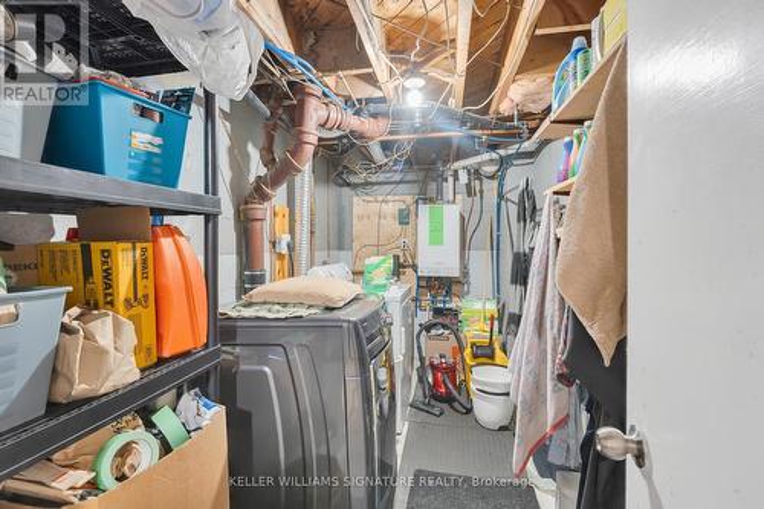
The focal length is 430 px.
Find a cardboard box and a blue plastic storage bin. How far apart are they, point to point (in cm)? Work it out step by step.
Cardboard box: pixel (107, 283), depth ≈ 88.0 cm
Blue plastic storage bin: pixel (118, 136), depth ≈ 85.9 cm
Offset in the image plane ≈ 29.7 cm
Depth offset = 88.0 - 85.9 = 2.1 cm
Distance = √(offset in the image plane² + depth offset²) = √(29.7² + 2.1²) = 29.8 cm
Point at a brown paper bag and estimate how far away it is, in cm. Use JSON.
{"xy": [92, 355], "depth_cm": 78.4}
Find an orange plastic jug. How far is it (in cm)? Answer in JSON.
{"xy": [178, 294], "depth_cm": 100.4}
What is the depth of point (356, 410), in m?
1.339
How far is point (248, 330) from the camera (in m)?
1.390
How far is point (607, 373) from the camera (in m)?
1.014
